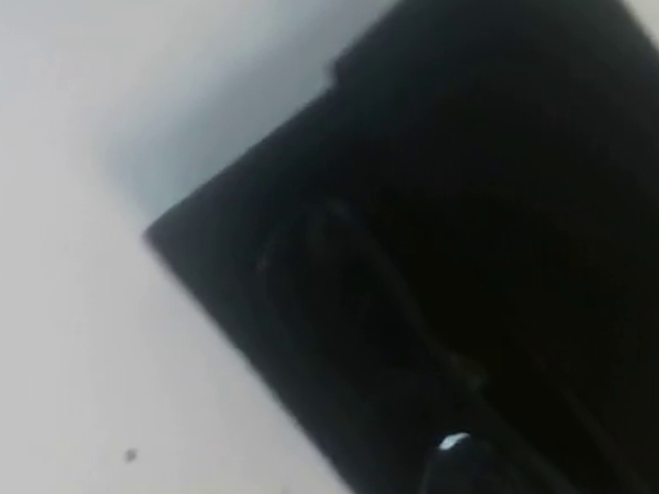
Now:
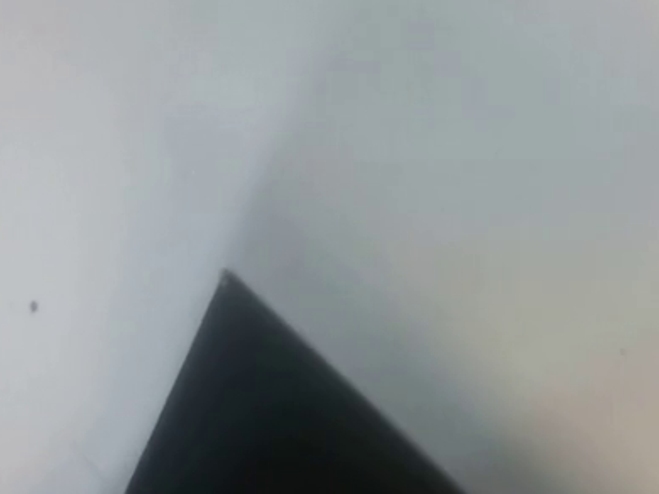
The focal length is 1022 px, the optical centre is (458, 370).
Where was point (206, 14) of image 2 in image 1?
out of view
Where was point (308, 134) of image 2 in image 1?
out of view
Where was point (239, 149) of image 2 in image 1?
out of view
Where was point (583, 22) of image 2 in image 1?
out of view
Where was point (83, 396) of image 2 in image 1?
[203, 15]
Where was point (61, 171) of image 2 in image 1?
out of view
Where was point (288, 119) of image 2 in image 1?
out of view
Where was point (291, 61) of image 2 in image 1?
out of view
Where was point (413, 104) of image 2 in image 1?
out of view
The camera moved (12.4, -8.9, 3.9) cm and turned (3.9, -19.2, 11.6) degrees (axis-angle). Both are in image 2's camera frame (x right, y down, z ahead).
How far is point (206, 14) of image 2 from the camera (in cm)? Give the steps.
In image 1: out of view, so can't triangulate
Estimated depth ≈ 31.1 cm
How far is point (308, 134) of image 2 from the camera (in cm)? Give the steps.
In image 1: out of view, so can't triangulate
Estimated depth ≈ 29.6 cm
